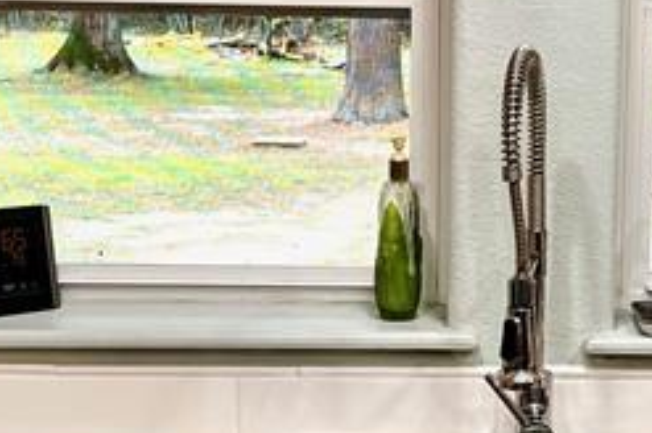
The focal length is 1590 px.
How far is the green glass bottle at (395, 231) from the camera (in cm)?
215.6
